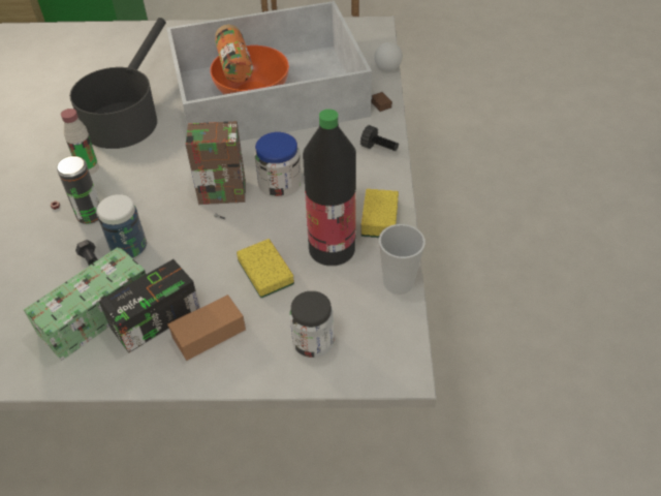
**Range to the block near column 381, row 101 (m)?**
1.60m

**Range to the sponge near column 265, row 268 (m)?**
1.27m

**Range to the point at column 335, row 130 (m)?**
1.11m

**Range to the pot near column 116, row 97 (m)?**
1.63m

